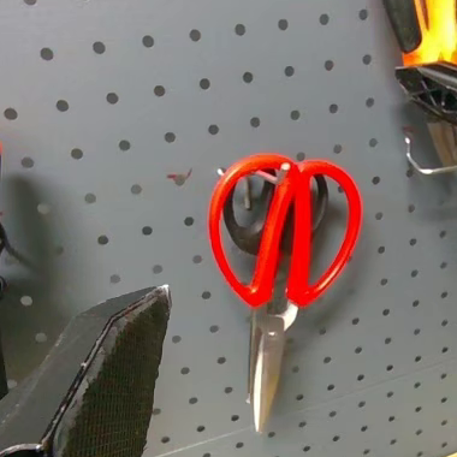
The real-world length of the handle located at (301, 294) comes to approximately 8 cm.
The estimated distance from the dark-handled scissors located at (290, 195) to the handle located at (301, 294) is 6 cm.
